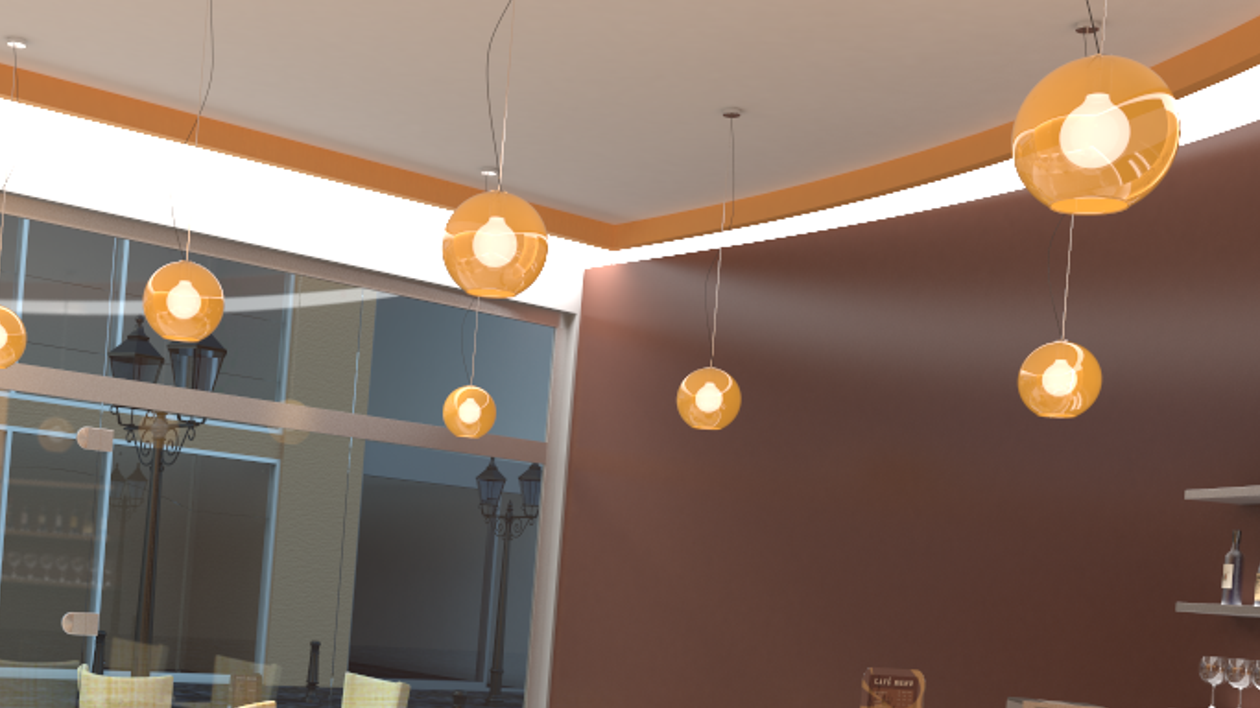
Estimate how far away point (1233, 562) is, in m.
6.303
